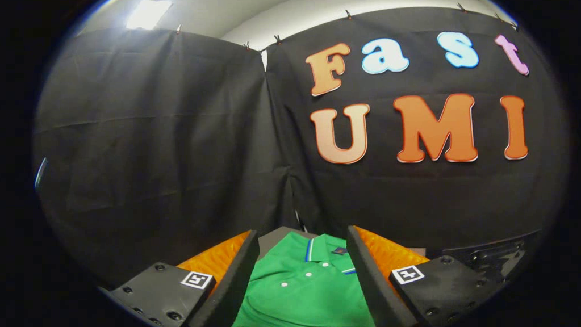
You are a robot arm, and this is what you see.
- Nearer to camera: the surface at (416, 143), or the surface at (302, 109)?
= surface at (416, 143)
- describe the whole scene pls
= Two dark gripper fingers with orange parts and black-and-white square markers reach in from the bottom, with a green collared shirt between them. Behind them hangs a black curtain with colourful letters spelling "Fast UMI". A bright ceiling light shows at the upper left, and the fisheye lens leaves the corners dark.
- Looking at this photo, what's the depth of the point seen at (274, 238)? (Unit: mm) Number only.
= 501
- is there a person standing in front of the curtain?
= No, nobody is visible in front of the curtain.
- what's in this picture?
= A wide-angle gripper view of a green polo-style shirt between two gripper fingers, with a black curtain behind it carrying letters that read "Fast UMI".
